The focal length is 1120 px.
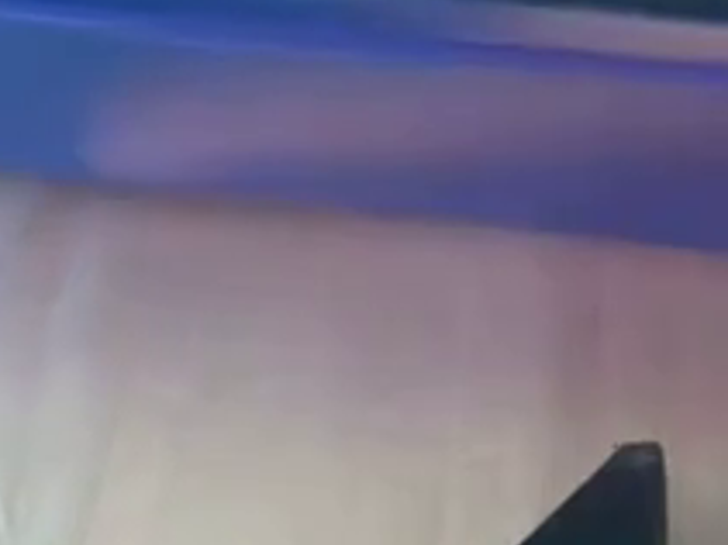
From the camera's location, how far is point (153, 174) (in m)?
0.131

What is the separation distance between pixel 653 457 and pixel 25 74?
0.069 m

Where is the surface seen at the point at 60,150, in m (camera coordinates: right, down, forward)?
(-0.031, -0.013, 0.131)

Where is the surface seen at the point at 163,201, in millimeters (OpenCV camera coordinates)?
(-22, -8, 141)

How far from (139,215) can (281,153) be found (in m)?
0.027

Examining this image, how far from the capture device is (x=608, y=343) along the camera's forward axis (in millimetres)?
117

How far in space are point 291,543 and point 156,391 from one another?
2.4cm

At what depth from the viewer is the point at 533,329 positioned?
12.0cm

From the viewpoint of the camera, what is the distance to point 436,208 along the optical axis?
124mm

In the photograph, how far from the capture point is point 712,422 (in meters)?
0.109

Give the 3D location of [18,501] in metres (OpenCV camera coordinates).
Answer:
(-0.033, 0.023, 0.124)

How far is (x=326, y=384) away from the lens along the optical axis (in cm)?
12.2

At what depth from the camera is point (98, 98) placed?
0.119 m

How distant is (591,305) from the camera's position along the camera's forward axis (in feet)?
0.391

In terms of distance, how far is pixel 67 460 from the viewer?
0.409ft

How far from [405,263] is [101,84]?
0.115 feet

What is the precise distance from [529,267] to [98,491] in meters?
0.050
